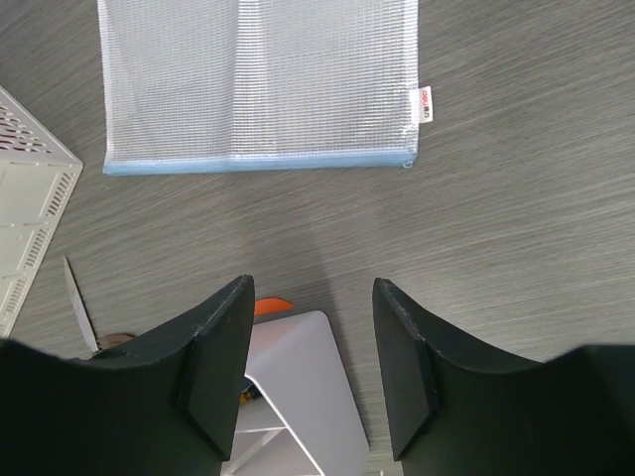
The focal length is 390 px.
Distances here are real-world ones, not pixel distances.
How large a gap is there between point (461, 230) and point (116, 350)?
0.895ft

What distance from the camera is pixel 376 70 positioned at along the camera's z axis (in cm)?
30.6

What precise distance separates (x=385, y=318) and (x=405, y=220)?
0.205 m

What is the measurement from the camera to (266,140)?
1.138 ft

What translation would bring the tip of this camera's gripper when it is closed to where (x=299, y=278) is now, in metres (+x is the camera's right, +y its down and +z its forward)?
(-0.015, 0.019, 0.207)

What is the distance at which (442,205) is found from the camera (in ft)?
0.998

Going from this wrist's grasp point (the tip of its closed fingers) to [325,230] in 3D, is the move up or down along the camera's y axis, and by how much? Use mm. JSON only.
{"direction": "up", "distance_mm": 24}

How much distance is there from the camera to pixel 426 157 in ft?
0.997

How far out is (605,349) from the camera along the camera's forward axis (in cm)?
3.5

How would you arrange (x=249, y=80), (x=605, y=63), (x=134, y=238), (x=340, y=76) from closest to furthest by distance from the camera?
(x=605, y=63) → (x=340, y=76) → (x=249, y=80) → (x=134, y=238)

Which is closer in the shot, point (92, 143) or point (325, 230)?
point (325, 230)

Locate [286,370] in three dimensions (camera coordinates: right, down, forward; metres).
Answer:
(-0.022, 0.088, 0.257)

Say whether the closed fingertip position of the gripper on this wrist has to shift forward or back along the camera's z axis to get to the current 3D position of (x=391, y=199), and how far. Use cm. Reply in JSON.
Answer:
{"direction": "forward", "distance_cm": 16.9}

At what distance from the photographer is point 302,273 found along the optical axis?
0.355 m

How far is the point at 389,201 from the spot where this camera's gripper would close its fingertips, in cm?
18.6

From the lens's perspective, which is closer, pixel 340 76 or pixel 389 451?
pixel 340 76

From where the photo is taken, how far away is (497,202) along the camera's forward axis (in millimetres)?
290

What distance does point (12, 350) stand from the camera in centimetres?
3.7

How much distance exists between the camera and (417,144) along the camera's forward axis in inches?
11.81

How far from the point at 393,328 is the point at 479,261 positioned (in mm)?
218

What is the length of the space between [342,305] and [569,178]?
7.88 inches

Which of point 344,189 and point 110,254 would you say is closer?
point 344,189

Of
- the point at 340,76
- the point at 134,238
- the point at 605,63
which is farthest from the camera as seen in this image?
the point at 134,238

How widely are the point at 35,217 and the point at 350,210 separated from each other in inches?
14.00

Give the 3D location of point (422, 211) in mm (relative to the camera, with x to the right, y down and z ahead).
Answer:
(82, -21, 310)

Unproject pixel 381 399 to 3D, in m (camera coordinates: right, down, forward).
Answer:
(0.055, 0.143, 0.343)

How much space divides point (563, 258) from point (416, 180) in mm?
120
